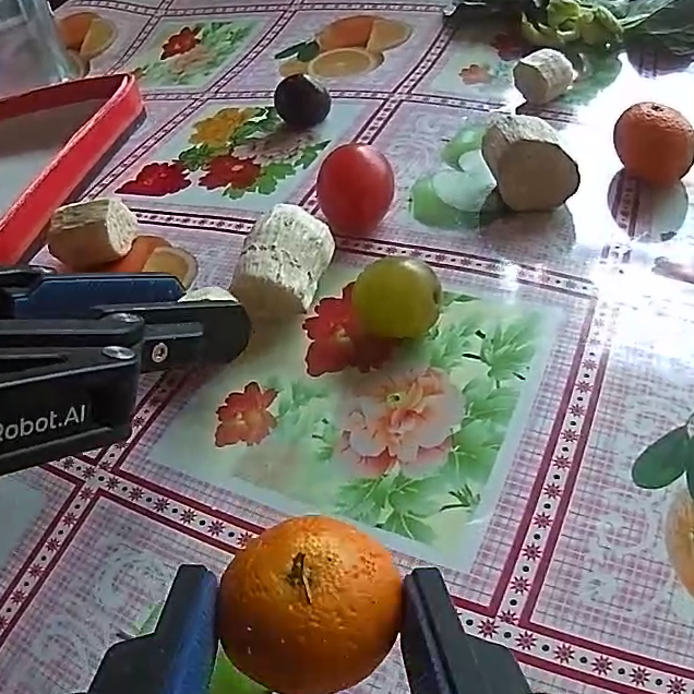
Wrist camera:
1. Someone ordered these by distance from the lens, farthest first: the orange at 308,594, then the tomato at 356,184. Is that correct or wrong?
Wrong.
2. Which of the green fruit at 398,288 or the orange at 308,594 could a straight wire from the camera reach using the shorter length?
The orange.
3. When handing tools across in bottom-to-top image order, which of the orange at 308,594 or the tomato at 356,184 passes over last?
The tomato.
